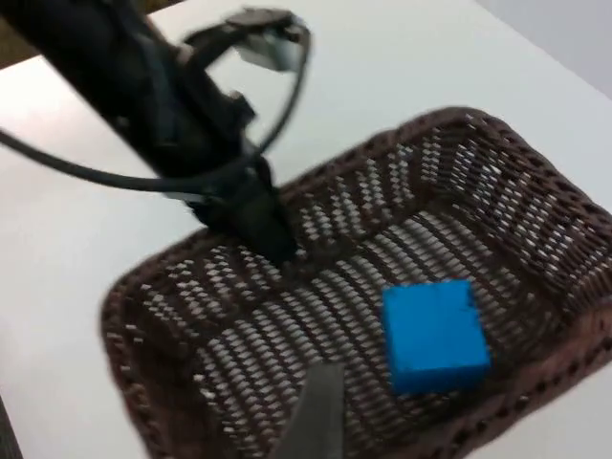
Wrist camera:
Ranking pixel (85, 247) and pixel (552, 128) by depth, the farther comes out as pixel (552, 128).
Pixel (311, 237) lies at roughly 48.9 centimetres from the camera.
In camera coordinates, pixel (607, 388) has a depth of 48.4 centimetres.
Pixel (595, 135) sits 64.6 centimetres from the camera.
The picture puts pixel (119, 192) at a depth of 59.9 centimetres.
Relative to the camera, pixel (64, 50) sits at a depth of 27.8 centimetres.
Pixel (595, 135) and pixel (85, 247) are 54.9 centimetres apart.
